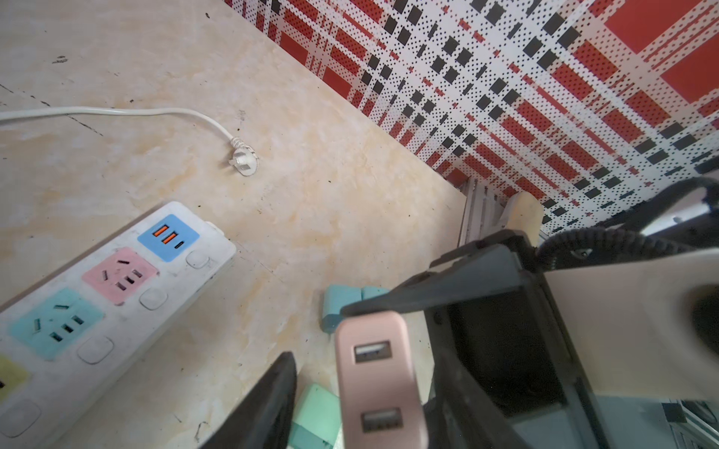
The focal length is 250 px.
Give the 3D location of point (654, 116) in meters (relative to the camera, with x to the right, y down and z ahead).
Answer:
(0.469, -0.159, 0.408)

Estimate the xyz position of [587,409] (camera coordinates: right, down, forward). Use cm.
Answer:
(9.4, 7.5, 10.7)

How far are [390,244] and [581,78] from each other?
0.403 meters

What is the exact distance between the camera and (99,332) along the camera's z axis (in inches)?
7.15

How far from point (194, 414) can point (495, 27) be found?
23.69 inches

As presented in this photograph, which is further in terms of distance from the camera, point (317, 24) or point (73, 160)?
point (317, 24)

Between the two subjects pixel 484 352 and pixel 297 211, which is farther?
pixel 297 211

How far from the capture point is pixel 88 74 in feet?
0.981

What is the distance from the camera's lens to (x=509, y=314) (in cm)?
12.2

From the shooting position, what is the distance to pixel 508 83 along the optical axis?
1.485 ft

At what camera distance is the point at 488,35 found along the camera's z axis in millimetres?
422

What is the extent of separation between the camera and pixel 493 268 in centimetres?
11.3

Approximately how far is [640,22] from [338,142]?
457 millimetres

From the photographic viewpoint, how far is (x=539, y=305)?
113 millimetres

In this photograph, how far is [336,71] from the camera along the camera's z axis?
0.554m

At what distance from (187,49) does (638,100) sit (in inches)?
27.99

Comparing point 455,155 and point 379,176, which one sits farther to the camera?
point 455,155
